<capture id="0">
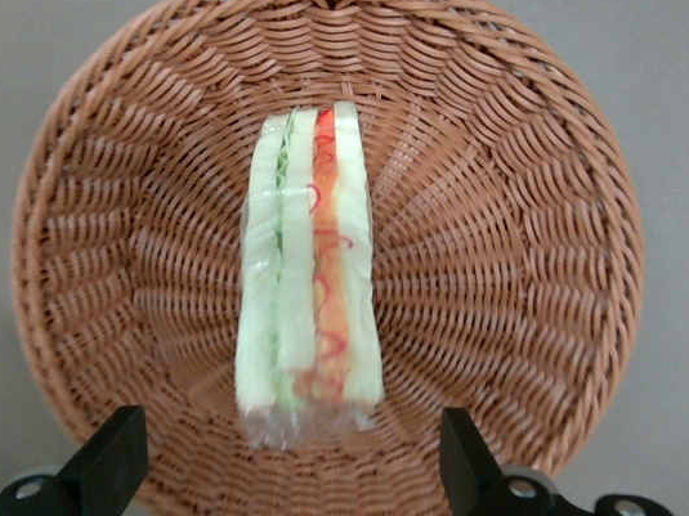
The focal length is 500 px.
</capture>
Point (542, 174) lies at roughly 9.4 inches from the camera.
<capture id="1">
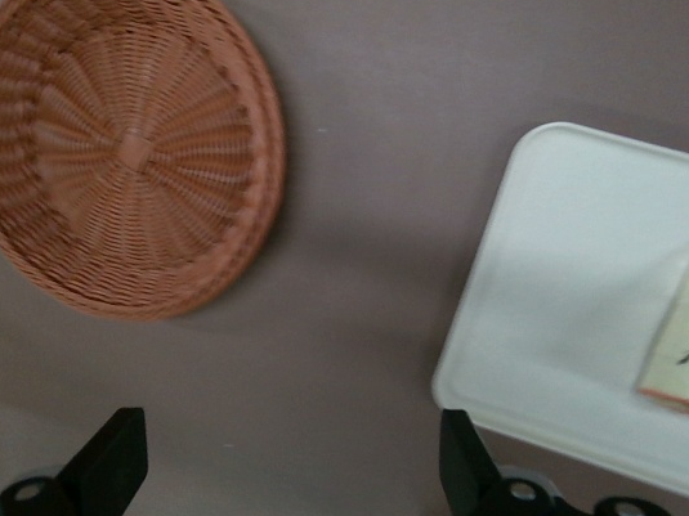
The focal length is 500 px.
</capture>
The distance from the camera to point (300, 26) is 16.1 inches.
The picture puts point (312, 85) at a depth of 16.4 inches.
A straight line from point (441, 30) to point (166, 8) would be 8.6 inches long.
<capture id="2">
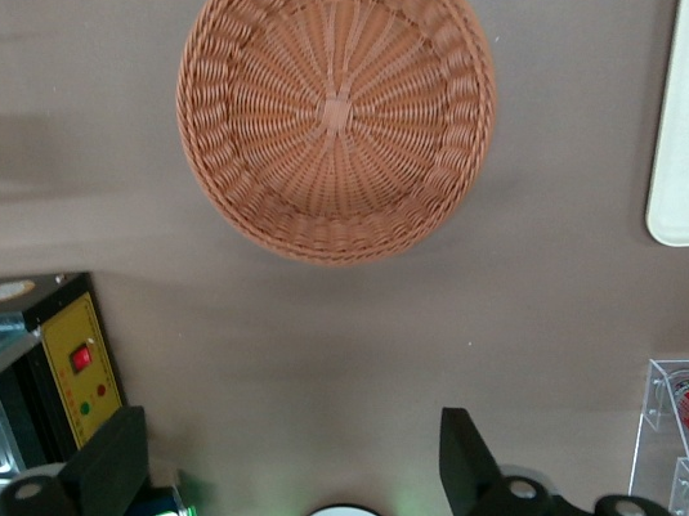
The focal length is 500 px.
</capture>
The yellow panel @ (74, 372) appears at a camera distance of 21.4 inches.
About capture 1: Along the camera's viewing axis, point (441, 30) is 15.4 inches out.
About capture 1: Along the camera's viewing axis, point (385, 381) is 18.2 inches out.
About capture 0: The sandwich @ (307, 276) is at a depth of 6.9 inches.
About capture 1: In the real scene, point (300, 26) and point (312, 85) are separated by 1.9 inches, point to point.
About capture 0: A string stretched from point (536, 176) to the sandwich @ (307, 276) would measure 5.2 inches.
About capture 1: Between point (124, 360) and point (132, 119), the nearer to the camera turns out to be point (132, 119).
